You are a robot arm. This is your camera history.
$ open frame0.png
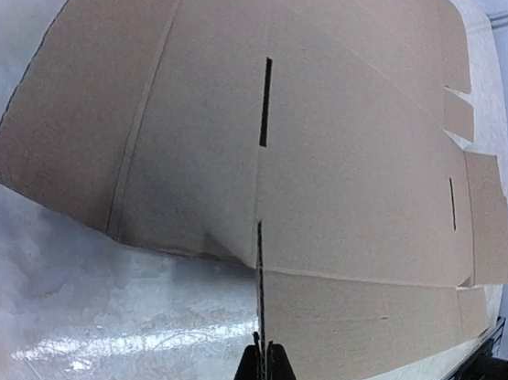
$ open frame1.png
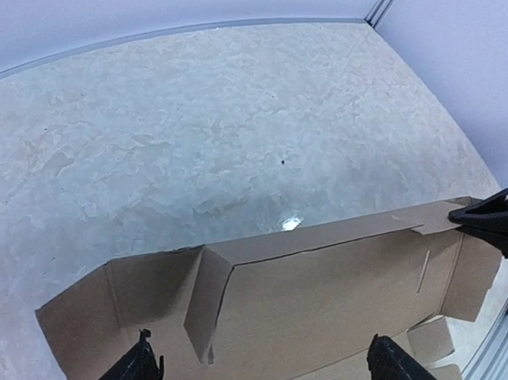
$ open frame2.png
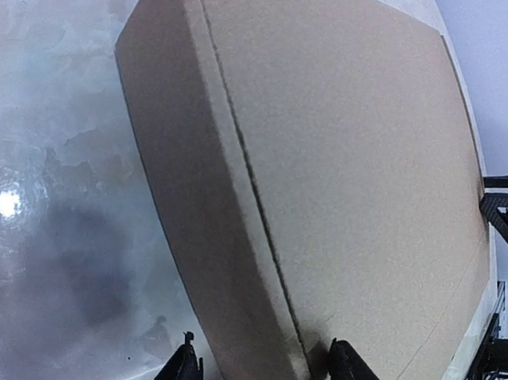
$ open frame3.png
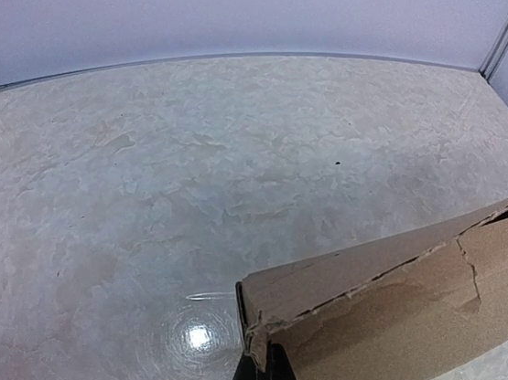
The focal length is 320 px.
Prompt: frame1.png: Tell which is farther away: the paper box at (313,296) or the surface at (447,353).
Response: the surface at (447,353)

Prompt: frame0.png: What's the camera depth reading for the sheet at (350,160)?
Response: 23.4 cm

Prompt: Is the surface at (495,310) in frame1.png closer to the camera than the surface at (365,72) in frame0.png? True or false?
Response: false

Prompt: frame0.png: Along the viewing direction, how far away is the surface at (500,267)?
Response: 35.1 cm

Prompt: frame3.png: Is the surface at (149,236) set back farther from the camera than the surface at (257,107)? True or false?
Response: false

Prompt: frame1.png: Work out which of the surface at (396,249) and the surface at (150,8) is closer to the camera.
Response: the surface at (396,249)

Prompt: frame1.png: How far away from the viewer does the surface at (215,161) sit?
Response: 40.2 cm

